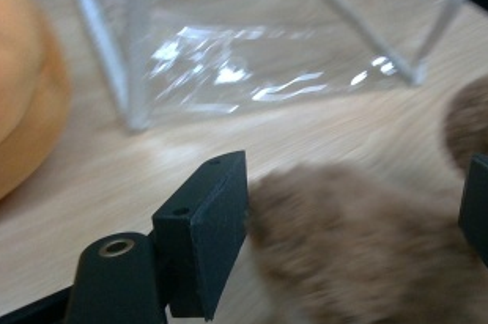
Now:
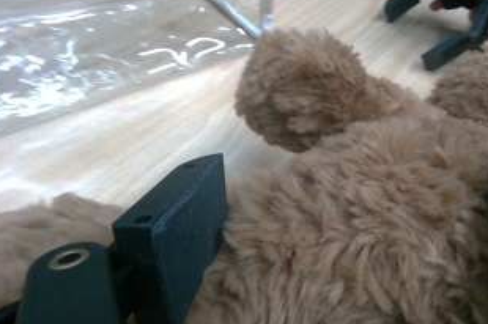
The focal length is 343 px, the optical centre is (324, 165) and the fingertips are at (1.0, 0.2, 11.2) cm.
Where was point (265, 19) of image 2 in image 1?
[420, 61]
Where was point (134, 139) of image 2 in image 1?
[309, 141]
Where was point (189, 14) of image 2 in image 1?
[349, 47]
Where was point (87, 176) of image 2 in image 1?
[274, 163]
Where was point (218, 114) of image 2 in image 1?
[375, 133]
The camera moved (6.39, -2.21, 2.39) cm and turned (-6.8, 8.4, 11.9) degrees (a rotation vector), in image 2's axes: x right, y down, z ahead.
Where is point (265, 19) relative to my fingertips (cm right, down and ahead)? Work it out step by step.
In image 1: (420, 61)
Lens distortion: small
Corrected for the turn = (420, 61) rotated by (6.8, -8.4, -11.9) degrees = (343, 5)
Disparity in x = 343 − 265 = 78 px
Pixels from centre = 343 − 324 = 19 px
Depth = (focal length × move right − pixels from centre × move ahead) ÷ disparity = (343 × 6.39 − 19 × 2.39) ÷ 78 = (2191.77 − 45.41) ÷ 78 = 2146.36 ÷ 78 = 27.5 cm
Right of the camera ≈ -4.8 cm
Down from the camera ≈ -11.8 cm
From the fingertips = (right, down, depth) − fingertips = (-4.8, -11.8, 27.5) − (1.0, 0.2, 11.2) = (-5.8, -12.0, 16.3) cm
Would the fingertips close on that exact spot? no
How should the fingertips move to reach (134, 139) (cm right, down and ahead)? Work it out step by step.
In image 1: (309, 141)
Lens distortion: small
Corrected for the turn = (309, 141) rotated by (6.8, -8.4, -11.9) degrees = (248, 108)
Disparity in x = 248 − 134 = 114 px
Pixels from centre = 248 − 324 = -76 px
Depth = (focal length × move right − pixels from centre × move ahead) ÷ disparity = (343 × 6.39 − (-76) × 2.39) ÷ 114 = (2191.77 − (-181.64)) ÷ 114 = 2373.41 ÷ 114 = 20.8 cm
Right of the camera = (x − centre x) × depth ÷ focal length = (134 − 324) × 20.8 ÷ 343 = -11.5 cm
Down from the camera = (y − centre y) × depth ÷ focal length = (139 − 165) × 20.8 ÷ 343 = -1.6 cm
From the fingertips = (right, down, depth) − fingertips = (-11.5, -1.6, 20.8) − (1.0, 0.2, 11.2) = (-12.5, -1.8, 9.6) cm
Would the fingertips close on that exact spot? no
